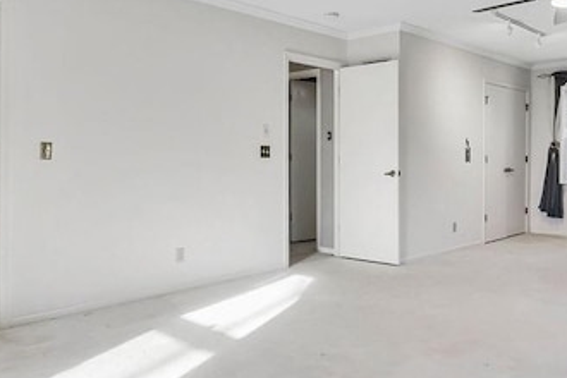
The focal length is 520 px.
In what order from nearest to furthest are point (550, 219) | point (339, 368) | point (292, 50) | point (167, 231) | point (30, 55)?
point (339, 368) → point (30, 55) → point (167, 231) → point (292, 50) → point (550, 219)

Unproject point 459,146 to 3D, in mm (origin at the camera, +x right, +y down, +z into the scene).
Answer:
(2109, -502, 5961)

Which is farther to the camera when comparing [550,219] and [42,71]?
[550,219]

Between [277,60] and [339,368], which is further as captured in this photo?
[277,60]

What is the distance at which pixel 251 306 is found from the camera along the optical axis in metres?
3.96

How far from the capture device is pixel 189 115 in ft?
14.5

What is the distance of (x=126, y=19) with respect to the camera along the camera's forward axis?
159 inches

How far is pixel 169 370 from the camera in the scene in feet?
9.46

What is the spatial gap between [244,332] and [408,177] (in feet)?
8.58

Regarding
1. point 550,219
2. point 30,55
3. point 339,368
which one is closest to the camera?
point 339,368

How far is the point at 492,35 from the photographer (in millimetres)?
5482

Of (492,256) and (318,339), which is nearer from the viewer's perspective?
(318,339)

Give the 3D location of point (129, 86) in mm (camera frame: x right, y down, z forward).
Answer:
(-1125, -775, 4077)

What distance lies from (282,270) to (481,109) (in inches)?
130

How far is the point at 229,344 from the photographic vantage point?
321 cm

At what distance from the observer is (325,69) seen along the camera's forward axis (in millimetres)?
5790

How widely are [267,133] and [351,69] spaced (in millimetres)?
1239

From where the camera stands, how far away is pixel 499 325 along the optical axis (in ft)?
11.0

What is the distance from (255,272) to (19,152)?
2182mm

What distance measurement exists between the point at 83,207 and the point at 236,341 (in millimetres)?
1510

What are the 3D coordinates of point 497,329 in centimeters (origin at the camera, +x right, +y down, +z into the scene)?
(140, 91, 329)

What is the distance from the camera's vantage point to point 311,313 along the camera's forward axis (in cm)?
375

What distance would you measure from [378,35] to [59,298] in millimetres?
3742
